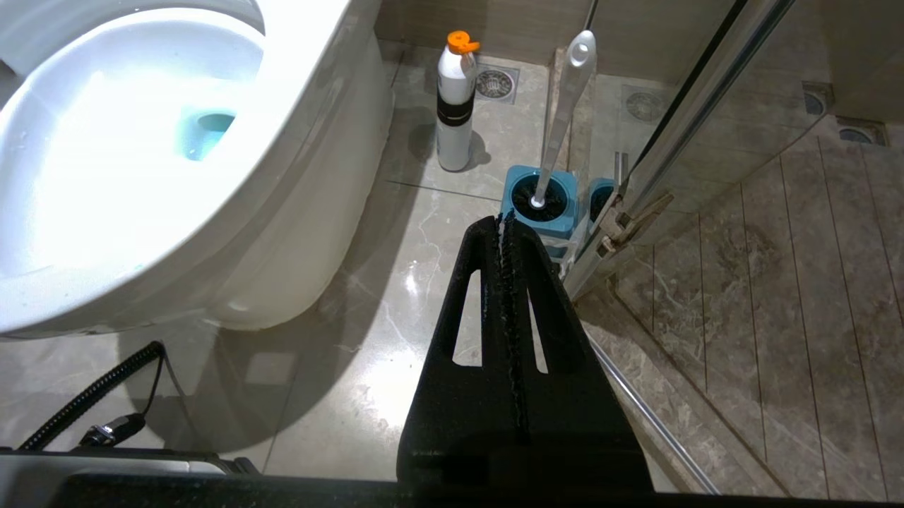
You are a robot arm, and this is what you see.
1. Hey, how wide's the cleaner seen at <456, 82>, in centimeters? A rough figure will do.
Just about 6cm.
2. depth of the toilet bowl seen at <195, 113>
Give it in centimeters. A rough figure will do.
Depth: 61cm.
